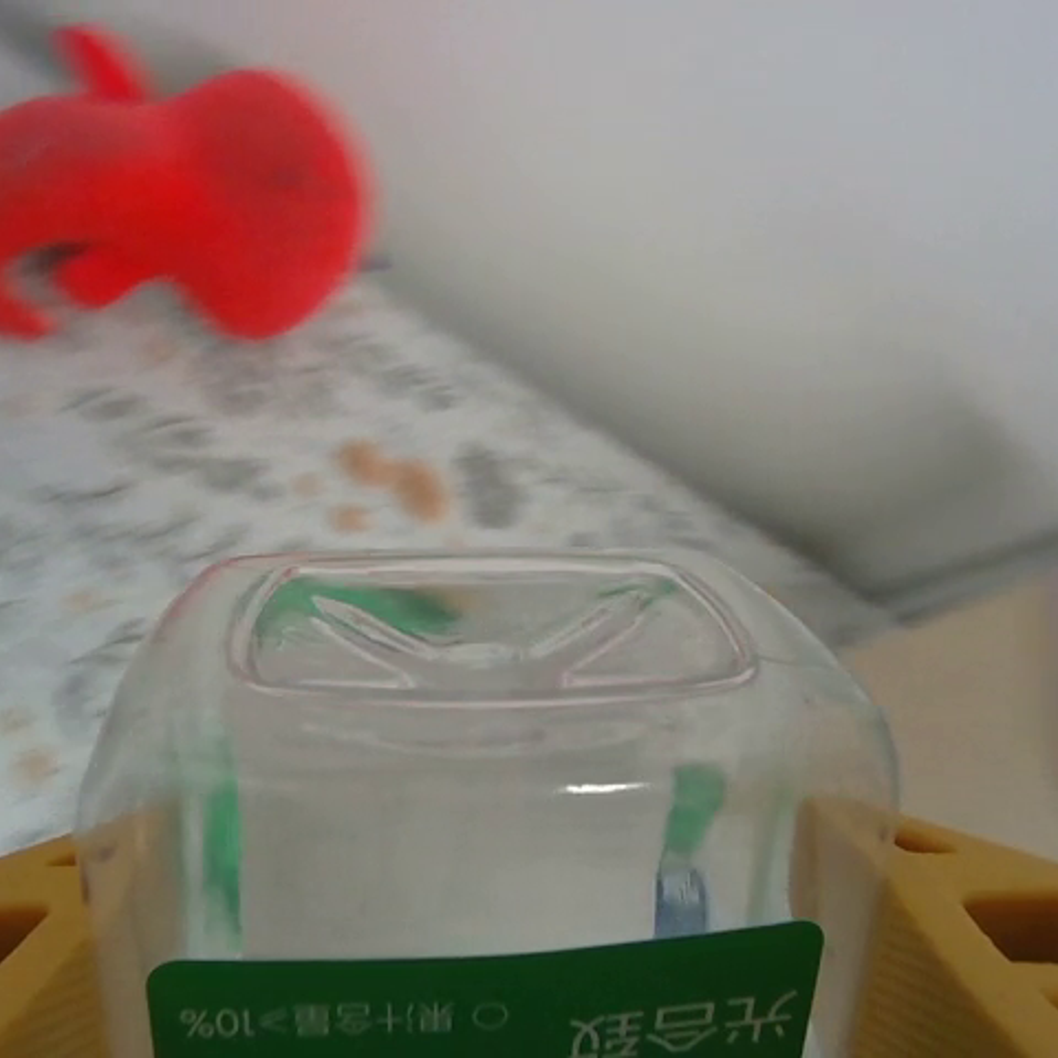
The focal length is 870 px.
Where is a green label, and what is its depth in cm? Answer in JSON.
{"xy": [721, 992], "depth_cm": 6.5}
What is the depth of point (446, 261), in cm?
58.5
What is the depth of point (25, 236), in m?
0.359
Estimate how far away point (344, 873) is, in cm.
6.4
